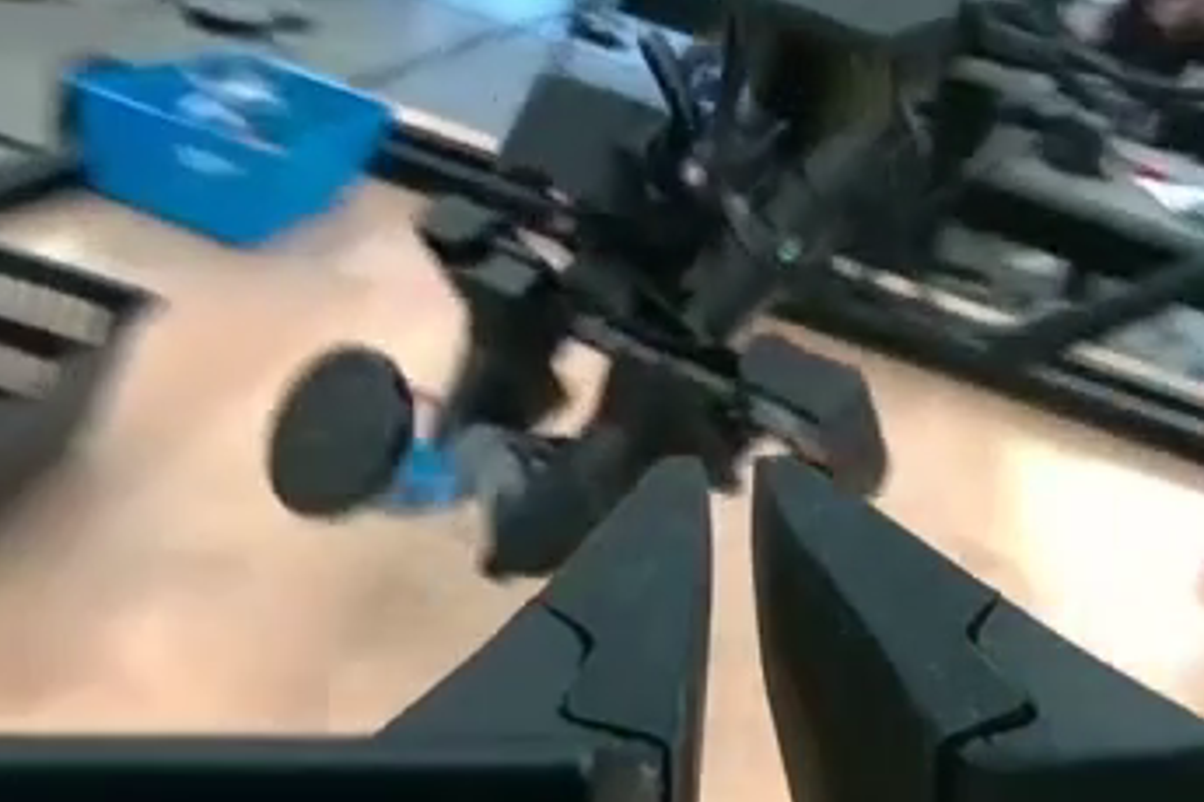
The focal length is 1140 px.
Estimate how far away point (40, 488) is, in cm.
35.6
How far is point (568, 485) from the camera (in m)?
0.317
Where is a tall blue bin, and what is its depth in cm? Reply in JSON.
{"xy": [232, 183], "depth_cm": 54.5}
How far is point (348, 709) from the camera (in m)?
0.310
